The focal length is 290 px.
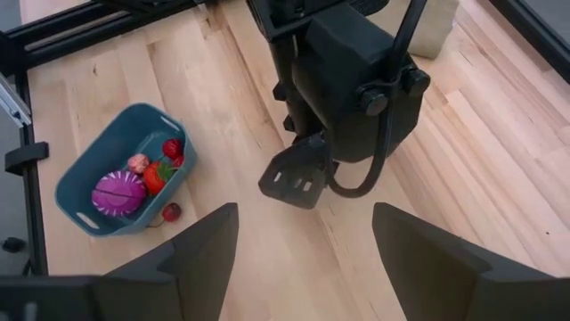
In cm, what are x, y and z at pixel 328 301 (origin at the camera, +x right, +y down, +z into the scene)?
(5.1, 15.6, 32.3)

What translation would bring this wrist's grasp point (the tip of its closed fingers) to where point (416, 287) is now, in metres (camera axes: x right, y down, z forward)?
(0.026, 0.016, -0.030)

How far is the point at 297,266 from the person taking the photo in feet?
1.110

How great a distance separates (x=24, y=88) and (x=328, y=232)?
52.0cm

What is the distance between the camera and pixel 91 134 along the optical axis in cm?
42.1

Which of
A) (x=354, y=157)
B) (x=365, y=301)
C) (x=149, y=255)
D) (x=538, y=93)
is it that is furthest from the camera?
(x=538, y=93)

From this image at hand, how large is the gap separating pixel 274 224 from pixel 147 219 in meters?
0.156

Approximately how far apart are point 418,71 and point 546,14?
43.5cm

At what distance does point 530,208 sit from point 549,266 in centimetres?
6.4

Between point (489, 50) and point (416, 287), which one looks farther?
point (489, 50)

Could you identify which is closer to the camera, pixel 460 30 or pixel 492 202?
pixel 492 202

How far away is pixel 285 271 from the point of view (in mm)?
337

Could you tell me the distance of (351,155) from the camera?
0.591 ft

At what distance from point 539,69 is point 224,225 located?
512mm

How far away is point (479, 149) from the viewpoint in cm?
36.9

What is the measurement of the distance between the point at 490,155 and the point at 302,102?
28.0cm

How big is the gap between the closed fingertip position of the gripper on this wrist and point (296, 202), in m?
0.140

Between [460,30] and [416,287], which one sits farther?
[460,30]

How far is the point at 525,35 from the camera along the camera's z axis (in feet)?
1.367

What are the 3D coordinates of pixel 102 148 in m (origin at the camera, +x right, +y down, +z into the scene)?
(-0.226, -0.018, 0.359)

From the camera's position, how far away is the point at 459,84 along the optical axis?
403 mm

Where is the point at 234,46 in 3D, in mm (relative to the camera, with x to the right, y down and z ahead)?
(-77, -183, 456)

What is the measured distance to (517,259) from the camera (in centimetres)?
32.2

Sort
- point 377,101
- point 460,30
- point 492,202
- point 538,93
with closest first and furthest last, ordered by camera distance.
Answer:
point 377,101
point 492,202
point 538,93
point 460,30

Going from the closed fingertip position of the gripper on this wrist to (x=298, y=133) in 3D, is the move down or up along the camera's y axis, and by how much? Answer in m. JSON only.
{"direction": "up", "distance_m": 0.046}

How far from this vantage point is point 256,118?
40.9 cm

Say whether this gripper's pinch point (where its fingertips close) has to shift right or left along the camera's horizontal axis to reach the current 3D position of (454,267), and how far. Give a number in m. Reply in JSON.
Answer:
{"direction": "right", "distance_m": 0.028}
